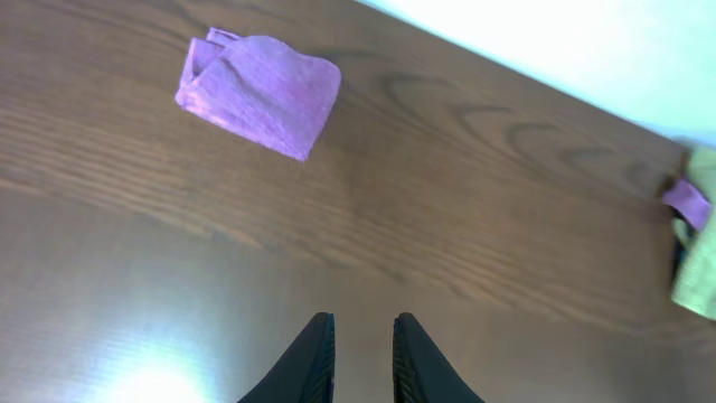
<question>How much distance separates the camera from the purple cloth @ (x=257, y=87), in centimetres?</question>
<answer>39.3cm</answer>
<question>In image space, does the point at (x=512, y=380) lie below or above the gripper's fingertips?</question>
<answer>below</answer>
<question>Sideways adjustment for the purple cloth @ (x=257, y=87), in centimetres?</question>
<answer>left 11.1cm</answer>
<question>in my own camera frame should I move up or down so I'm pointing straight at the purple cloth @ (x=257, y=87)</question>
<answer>up</answer>
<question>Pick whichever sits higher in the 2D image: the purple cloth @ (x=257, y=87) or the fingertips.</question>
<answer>the purple cloth @ (x=257, y=87)</answer>
